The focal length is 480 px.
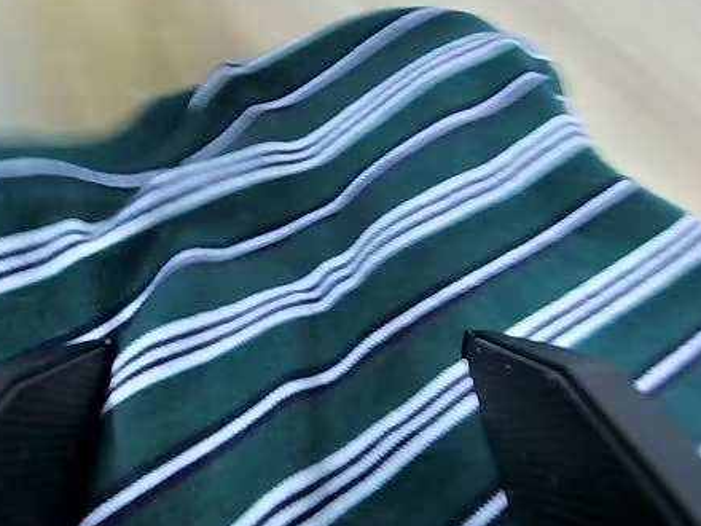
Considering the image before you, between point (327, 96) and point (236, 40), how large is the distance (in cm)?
4.4

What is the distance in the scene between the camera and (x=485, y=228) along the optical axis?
0.14 meters

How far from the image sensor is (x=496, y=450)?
0.09 m

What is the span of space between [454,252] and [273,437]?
0.228 feet

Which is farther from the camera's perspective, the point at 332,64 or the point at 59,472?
the point at 332,64

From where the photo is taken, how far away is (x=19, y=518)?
0.206 ft

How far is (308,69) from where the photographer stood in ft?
0.51

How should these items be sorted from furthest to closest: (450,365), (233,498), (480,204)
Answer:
(480,204) → (450,365) → (233,498)

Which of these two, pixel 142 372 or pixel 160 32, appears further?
pixel 160 32

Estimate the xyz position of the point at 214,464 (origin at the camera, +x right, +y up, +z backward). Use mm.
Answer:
(-24, -36, -82)

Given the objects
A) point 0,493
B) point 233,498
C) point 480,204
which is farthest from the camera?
point 480,204

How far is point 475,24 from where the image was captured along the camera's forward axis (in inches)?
7.17

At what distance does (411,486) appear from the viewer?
97 mm

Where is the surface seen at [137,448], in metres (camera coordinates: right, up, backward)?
(-0.038, -0.033, -0.081)

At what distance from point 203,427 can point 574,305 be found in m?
0.10

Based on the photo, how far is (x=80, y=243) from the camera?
3.98 inches

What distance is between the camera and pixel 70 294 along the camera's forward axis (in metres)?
0.10

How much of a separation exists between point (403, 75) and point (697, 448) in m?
0.13

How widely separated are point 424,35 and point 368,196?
70 millimetres

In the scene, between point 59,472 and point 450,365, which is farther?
point 450,365

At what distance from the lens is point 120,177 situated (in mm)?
119

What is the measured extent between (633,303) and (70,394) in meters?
0.13

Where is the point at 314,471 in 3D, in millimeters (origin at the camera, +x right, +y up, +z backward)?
(-7, -41, -92)
